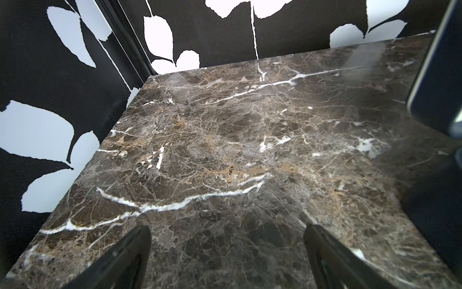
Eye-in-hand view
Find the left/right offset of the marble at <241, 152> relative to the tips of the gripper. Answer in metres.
right: 0.019 m
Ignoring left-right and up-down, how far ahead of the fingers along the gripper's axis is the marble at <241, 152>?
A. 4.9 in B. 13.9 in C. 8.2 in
A. 4.9 in
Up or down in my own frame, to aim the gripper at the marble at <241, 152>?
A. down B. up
A. down
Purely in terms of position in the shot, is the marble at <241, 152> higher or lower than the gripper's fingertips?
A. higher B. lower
A. higher
